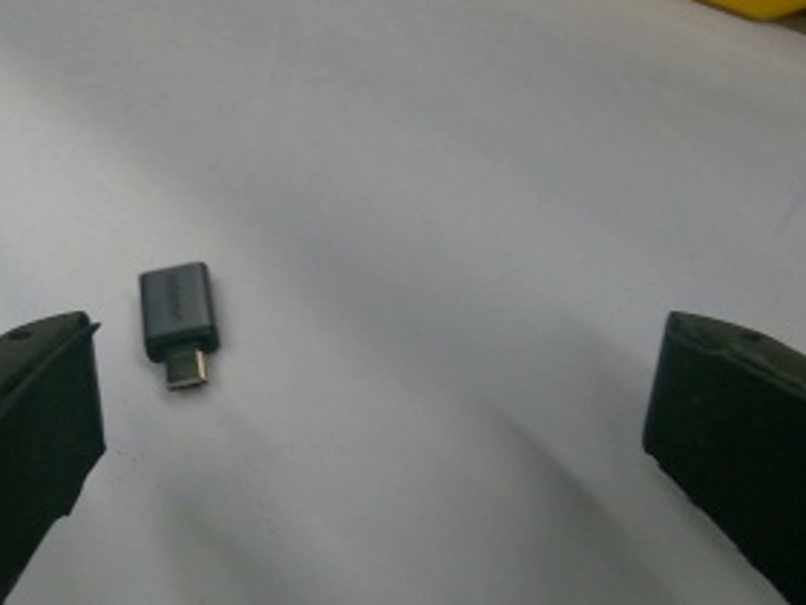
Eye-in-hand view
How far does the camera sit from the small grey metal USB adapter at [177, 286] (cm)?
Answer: 12.9 cm
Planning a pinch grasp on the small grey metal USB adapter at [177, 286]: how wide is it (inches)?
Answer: 0.5 in
